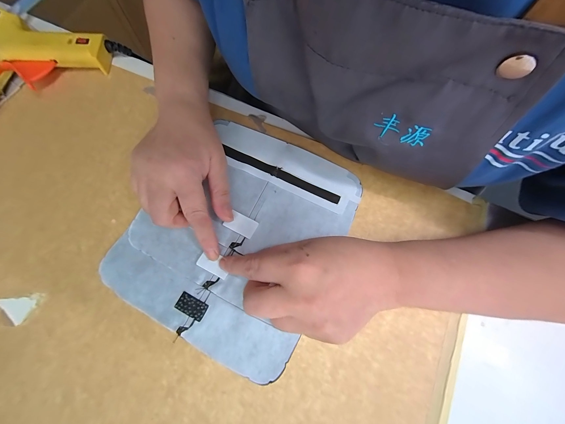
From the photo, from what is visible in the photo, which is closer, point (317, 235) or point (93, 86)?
point (317, 235)

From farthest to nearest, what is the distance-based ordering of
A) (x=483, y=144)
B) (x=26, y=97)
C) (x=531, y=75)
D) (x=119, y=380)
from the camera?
(x=26, y=97)
(x=119, y=380)
(x=483, y=144)
(x=531, y=75)

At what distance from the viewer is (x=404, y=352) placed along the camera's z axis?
209mm

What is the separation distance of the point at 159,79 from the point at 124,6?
123.0cm

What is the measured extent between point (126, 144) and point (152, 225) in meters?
0.110

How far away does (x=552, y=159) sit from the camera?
6.24 inches

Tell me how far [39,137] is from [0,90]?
79mm

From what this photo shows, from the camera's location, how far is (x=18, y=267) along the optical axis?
240mm

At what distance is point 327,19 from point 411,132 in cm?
9.4

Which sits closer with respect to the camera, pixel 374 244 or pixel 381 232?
pixel 374 244

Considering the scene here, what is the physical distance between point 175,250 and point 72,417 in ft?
0.501

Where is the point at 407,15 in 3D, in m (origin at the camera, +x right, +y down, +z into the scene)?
(0.058, -0.091, 0.111)

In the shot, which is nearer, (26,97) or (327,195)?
(327,195)

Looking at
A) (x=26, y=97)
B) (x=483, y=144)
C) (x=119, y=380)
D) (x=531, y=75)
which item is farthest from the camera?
(x=26, y=97)

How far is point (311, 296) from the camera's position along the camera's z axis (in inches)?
6.64

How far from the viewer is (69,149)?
28.2cm

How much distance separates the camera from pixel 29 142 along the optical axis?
0.931 feet

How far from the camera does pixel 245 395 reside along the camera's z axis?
0.657ft

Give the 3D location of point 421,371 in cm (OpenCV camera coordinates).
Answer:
(11.8, 13.5, 20.4)

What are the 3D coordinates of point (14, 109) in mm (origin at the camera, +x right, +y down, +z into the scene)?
(-329, -127, 296)

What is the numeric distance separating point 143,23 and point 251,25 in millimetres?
1387

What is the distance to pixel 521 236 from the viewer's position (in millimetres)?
191

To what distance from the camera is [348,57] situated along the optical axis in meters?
0.136
